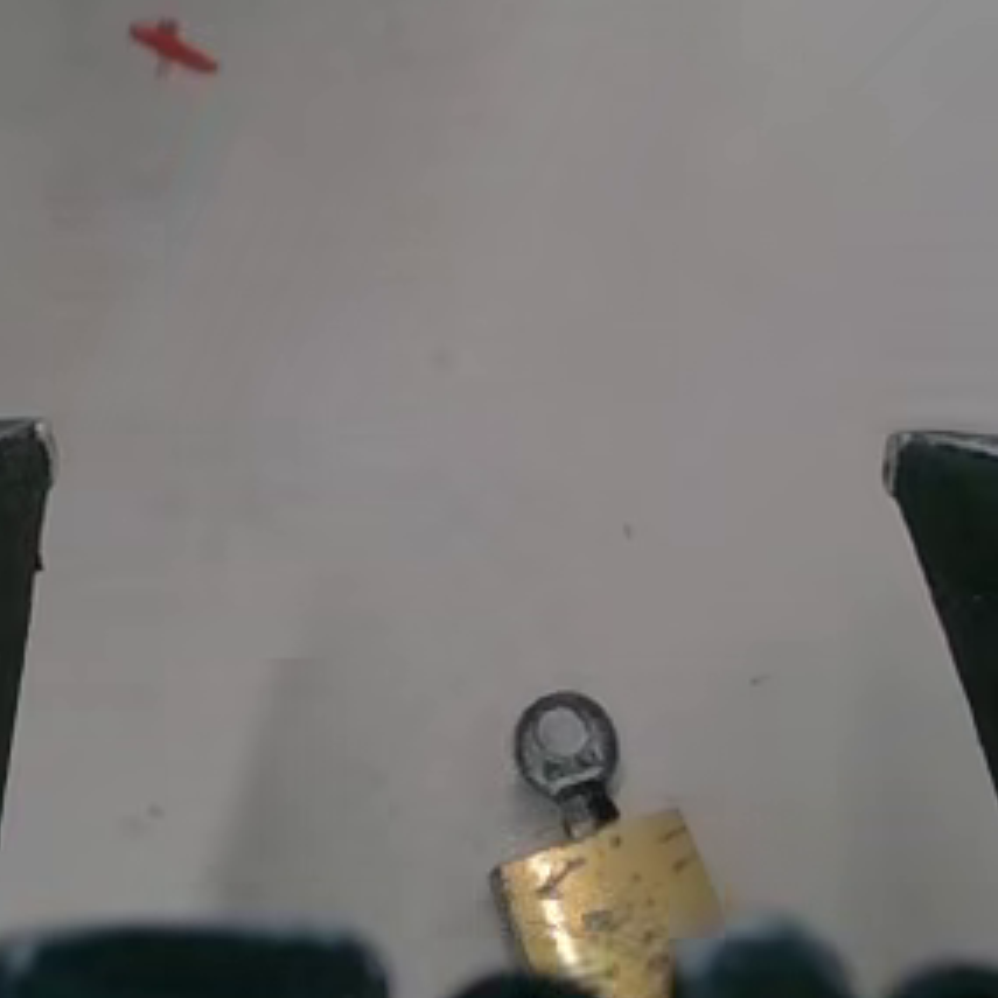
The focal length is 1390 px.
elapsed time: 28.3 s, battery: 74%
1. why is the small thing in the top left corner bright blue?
it's actually red, not blue.
2. Is the thing seen at x=565, y=751 small enough across to fit a 2.7 cm opening? Answer yes or no.
Yes.
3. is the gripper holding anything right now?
no, the jaws are open and there's nothing held between them.
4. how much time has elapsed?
28.3 seconds have elapsed.
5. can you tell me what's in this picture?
a pale, plain surface seen between two dark gripper jaws, with a scuffed gold-colored block that has a dark metal ring on its end near the bottom and a small red object at the top left.
